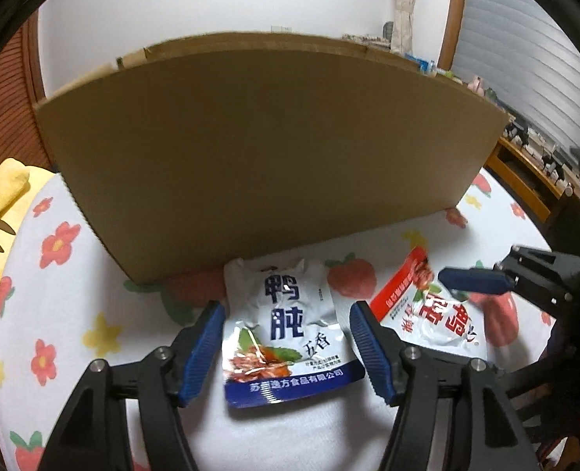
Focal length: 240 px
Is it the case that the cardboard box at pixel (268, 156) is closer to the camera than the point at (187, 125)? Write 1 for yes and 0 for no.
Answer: 0
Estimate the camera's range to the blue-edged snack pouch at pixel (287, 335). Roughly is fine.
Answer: The estimated depth of the blue-edged snack pouch at pixel (287, 335) from the camera is 11 cm.
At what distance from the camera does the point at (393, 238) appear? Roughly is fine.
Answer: The camera sees the point at (393, 238) at a depth of 18 cm.
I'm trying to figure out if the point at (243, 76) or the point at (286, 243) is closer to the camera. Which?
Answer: Comparing the point at (243, 76) with the point at (286, 243), the nearer to the camera is the point at (243, 76).
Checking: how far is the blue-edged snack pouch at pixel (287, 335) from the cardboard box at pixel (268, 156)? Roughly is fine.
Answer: A straight line from the blue-edged snack pouch at pixel (287, 335) to the cardboard box at pixel (268, 156) would be 8 cm long.
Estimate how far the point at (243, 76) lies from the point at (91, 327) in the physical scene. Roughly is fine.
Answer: The Euclidean distance from the point at (91, 327) to the point at (243, 76) measures 16 cm.
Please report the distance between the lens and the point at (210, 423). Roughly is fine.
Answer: By my estimate, the point at (210, 423) is 9 cm from the camera.
